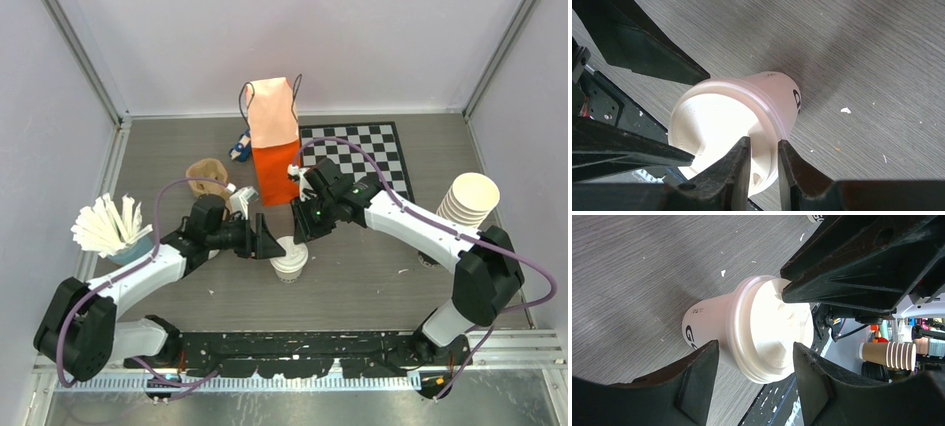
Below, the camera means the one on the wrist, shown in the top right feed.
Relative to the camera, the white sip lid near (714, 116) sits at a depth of 153 mm.
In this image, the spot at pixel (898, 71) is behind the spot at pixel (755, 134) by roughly 63 mm.
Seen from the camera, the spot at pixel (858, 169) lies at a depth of 253 mm.
